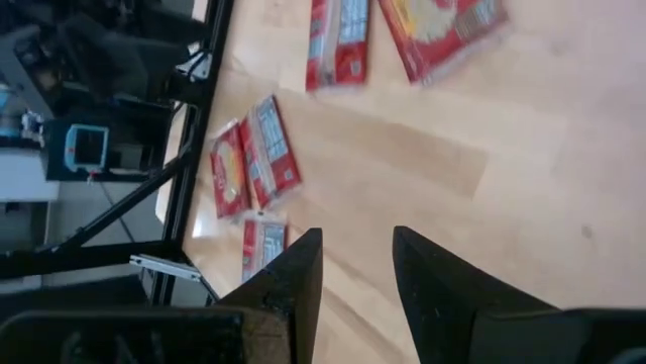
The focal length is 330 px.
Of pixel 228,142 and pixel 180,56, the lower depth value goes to pixel 180,56.
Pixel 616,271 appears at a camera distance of 24.2 cm.
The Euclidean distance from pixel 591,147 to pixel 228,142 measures 51.9 cm.
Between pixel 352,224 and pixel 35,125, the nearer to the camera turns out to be pixel 352,224.
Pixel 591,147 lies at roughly 25.4 cm from the camera.
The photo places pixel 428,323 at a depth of 7.9 cm.
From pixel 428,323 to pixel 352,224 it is 33.8 cm.
